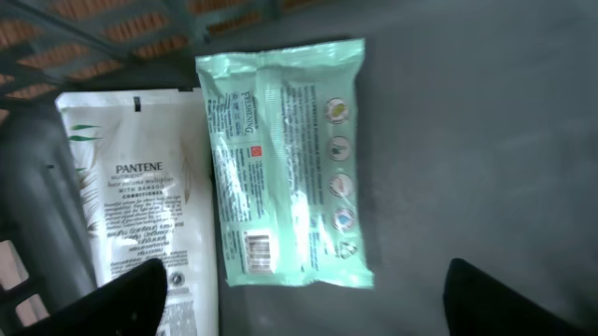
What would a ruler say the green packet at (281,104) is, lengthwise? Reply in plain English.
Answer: I'd put the green packet at (281,104) at 129 mm.
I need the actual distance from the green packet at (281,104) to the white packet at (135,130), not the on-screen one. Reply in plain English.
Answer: They're about 77 mm apart.
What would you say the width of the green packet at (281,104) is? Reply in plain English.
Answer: roughly 73 mm
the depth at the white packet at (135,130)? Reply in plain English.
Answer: That's 156 mm.
